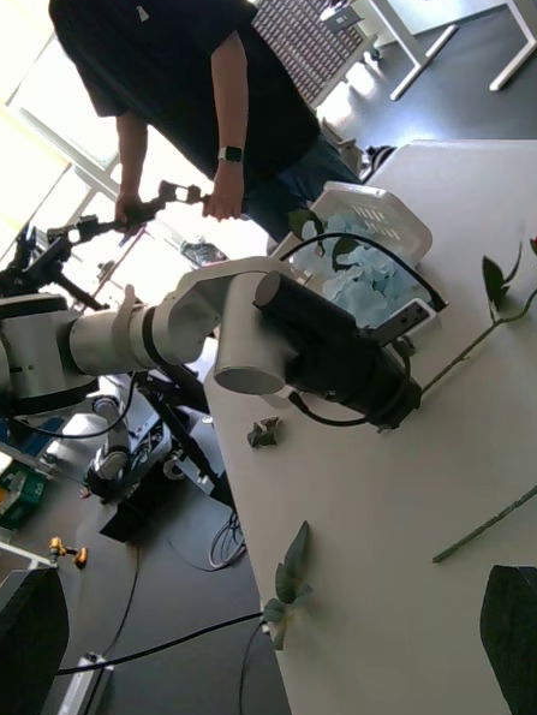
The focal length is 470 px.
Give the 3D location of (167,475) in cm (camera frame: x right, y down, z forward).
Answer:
(-52.0, 60.6, 243.6)

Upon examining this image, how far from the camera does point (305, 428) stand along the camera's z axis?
731 mm

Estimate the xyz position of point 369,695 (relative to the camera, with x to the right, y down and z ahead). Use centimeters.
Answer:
(9.3, 31.3, 43.9)

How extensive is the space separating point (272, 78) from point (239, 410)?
79.5 centimetres

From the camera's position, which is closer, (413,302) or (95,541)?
(413,302)

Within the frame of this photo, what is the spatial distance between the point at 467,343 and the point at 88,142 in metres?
4.321

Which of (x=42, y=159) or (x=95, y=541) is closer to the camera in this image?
(x=95, y=541)

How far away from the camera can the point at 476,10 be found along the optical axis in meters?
2.812

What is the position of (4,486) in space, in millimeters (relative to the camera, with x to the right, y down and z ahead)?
(-2539, 1236, 4495)

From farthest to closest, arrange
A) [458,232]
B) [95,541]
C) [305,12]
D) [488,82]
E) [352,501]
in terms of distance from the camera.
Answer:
[305,12], [95,541], [488,82], [458,232], [352,501]

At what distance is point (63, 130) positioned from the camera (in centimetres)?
394.7

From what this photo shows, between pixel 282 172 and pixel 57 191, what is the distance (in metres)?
3.653

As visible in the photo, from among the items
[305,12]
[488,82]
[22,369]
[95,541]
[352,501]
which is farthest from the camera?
[305,12]

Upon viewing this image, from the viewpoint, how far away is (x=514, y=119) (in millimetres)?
2051

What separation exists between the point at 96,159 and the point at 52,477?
2.923m

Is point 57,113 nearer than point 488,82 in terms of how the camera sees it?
No

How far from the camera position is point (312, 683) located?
1.600 ft

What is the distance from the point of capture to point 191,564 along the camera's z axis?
6.686 feet

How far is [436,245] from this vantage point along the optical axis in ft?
2.420

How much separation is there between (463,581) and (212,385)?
73.0cm

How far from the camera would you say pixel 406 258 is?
0.714m

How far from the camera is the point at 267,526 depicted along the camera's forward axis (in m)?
0.675

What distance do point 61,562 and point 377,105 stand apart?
12.609ft
